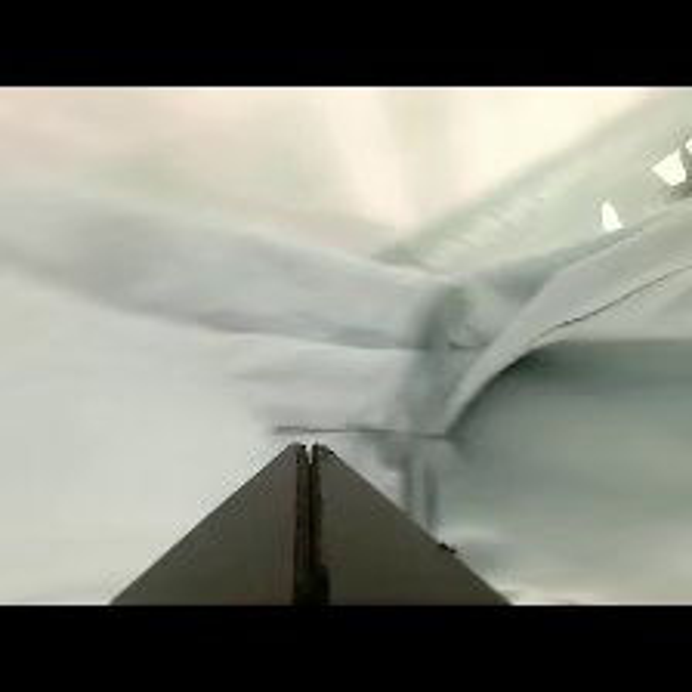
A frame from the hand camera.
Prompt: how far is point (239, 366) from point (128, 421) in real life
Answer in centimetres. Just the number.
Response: 5.5

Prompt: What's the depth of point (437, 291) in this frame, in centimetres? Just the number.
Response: 40.2

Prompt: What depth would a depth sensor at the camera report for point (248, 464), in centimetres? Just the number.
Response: 34.0

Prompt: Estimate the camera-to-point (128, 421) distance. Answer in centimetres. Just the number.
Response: 29.7

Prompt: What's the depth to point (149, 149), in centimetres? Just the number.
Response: 27.7

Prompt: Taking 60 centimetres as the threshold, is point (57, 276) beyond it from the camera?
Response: No

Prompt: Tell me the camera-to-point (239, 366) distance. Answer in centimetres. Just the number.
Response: 32.6

